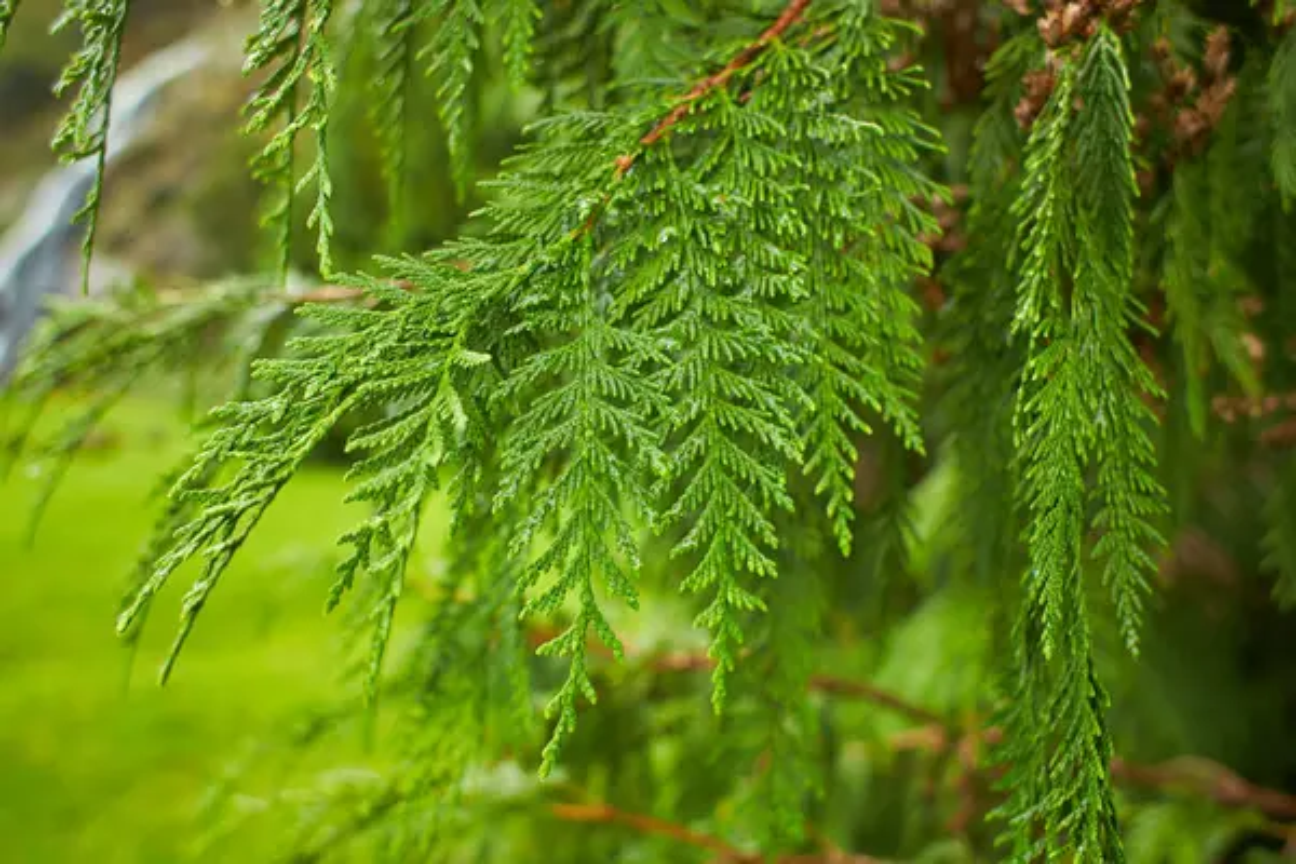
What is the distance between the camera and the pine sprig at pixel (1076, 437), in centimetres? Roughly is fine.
The depth is 35 cm.
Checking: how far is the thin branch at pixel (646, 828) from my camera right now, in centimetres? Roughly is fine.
Maybe 56 cm.
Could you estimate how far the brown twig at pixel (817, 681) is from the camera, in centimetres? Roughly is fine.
Estimated at 57 cm.
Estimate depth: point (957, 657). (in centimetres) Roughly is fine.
It's 63 cm away.
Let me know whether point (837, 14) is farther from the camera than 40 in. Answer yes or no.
No.
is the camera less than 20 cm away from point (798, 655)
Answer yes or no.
No.
